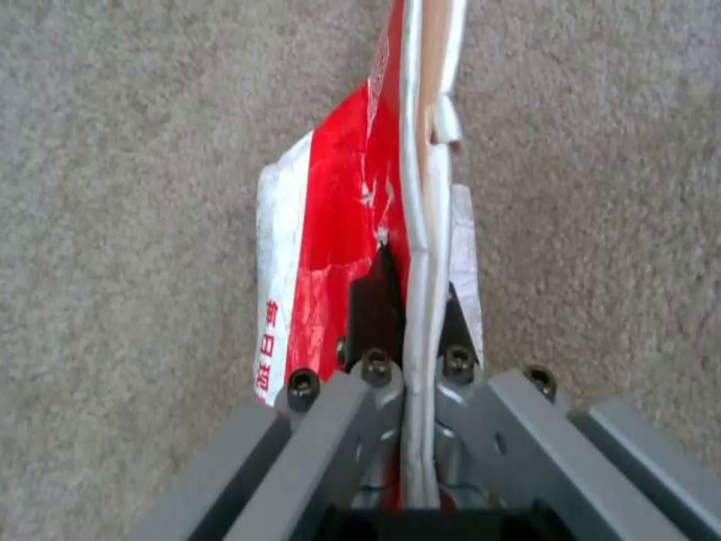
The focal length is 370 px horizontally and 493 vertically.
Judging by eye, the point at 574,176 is 16.5 cm from the camera.
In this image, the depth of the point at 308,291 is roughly 13.3 cm.
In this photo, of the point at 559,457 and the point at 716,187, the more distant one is the point at 716,187.
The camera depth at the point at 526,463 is 6.9 cm.
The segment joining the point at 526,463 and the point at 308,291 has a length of 8.5 cm.
